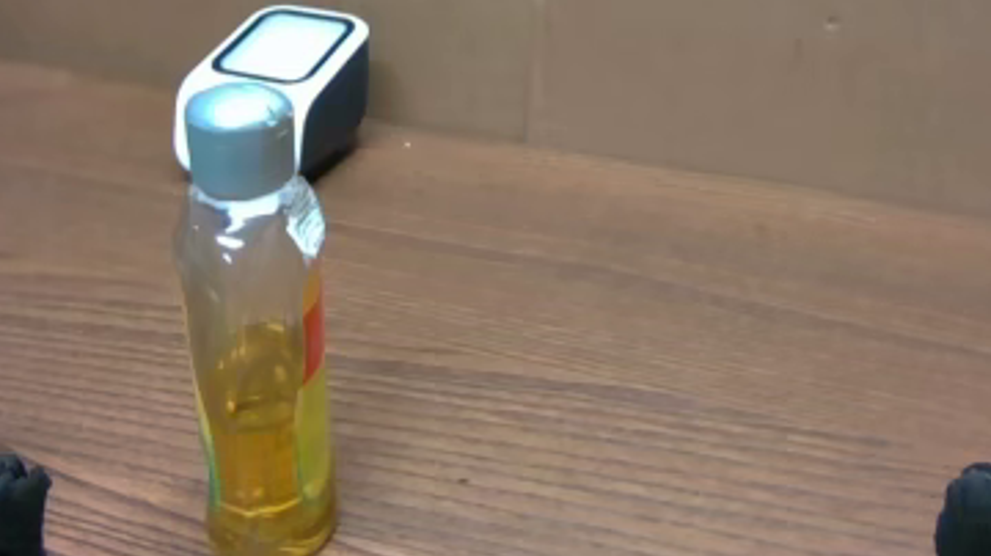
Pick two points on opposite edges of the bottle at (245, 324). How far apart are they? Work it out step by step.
True span ≈ 4.0 cm
Opposite edges: (188, 327), (320, 321)
Span in pixels = √((320 − 188)² + (327 − 321)²) = 132 px
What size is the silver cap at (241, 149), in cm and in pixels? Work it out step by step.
True span ≈ 3.3 cm
Opposite edges: (235, 83), (246, 195)
Span in pixels = √((246 − 235)² + (195 − 83)²) = 113 px
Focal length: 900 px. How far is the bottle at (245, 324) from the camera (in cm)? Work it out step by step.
Depth = focal length × true span / span in pixels = 900 × 4.0 / 132 = 27.3 cm
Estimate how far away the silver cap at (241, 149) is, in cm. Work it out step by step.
Depth = focal length × true span / span in pixels = 900 × 3.3 / 113 = 26.3 cm
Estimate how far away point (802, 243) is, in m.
0.546
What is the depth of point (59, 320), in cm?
43.1
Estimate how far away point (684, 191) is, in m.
0.602
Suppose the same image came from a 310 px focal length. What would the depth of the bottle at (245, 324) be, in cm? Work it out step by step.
Depth = focal length × true span / span in pixels = 310 × 4.0 / 132 = 9.4 cm
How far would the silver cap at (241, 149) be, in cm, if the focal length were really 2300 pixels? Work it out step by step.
Depth = focal length × true span / span in pixels = 2300 × 3.3 / 113 = 67.2 cm
